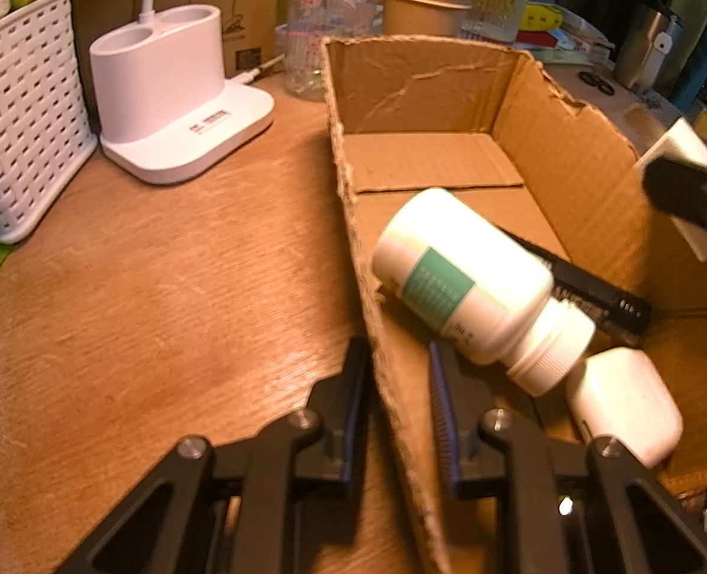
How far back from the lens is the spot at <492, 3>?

0.214 m

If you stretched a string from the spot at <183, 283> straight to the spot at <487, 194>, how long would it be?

0.161 m

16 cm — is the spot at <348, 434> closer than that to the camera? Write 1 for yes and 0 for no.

1

